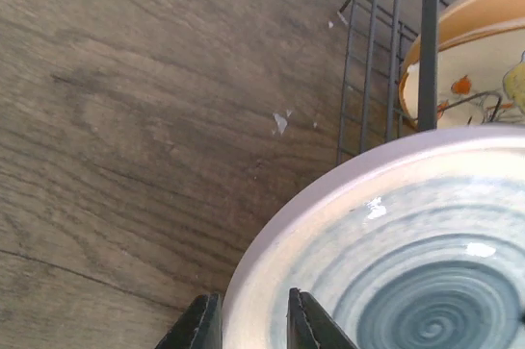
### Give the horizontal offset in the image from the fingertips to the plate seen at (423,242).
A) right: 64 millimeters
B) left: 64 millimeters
A

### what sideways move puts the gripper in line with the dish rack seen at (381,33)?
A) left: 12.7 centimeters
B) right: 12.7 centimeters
B

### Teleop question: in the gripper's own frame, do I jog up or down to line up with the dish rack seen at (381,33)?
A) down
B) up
B

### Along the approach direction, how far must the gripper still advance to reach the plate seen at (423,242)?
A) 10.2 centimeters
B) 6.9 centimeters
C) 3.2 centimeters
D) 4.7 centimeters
D

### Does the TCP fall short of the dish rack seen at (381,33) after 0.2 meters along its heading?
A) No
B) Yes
B

